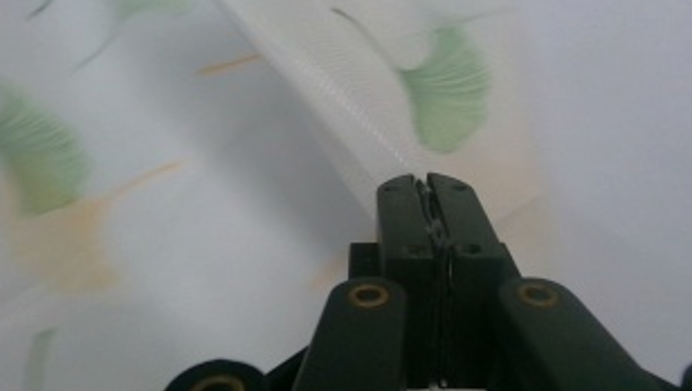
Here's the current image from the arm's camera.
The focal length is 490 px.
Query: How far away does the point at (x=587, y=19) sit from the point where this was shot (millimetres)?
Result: About 228 millimetres.
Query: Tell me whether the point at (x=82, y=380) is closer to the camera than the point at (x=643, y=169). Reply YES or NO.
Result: YES.
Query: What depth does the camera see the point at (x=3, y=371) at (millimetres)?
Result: About 168 millimetres.
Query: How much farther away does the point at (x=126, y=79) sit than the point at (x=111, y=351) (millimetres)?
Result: About 51 millimetres.
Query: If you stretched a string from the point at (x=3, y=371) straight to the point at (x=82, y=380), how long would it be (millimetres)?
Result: About 26 millimetres.
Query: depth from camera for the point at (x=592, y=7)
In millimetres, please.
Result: About 231 millimetres.
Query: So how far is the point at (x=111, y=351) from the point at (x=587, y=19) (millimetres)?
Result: About 247 millimetres.
